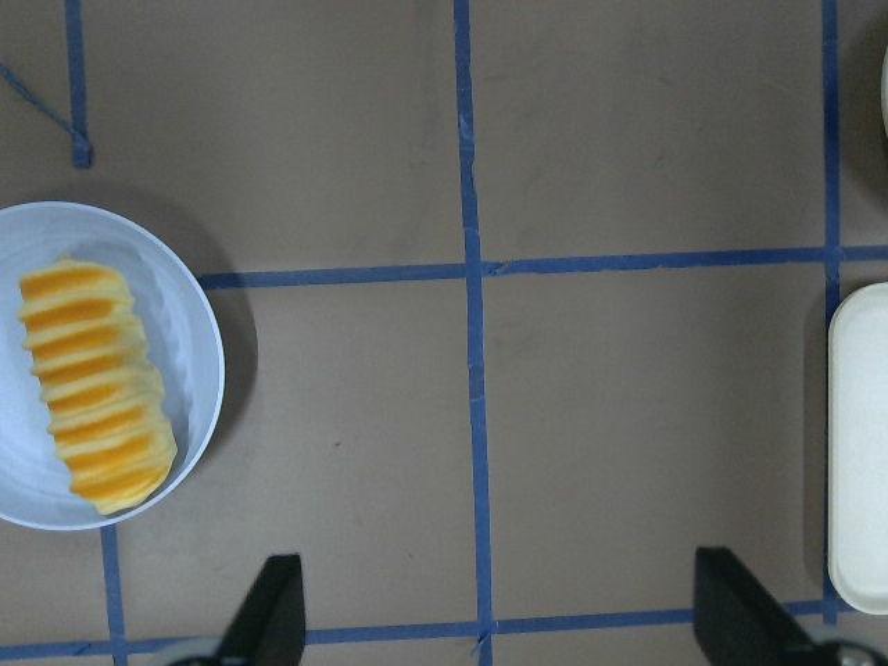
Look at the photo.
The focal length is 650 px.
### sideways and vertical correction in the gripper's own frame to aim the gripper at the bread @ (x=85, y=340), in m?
0.221 m left and 0.030 m up.

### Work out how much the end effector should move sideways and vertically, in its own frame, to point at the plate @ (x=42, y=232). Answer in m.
0.263 m left and 0.093 m up.

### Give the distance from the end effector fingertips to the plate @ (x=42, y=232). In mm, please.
374 mm.

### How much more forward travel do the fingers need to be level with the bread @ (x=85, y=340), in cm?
21.5 cm.

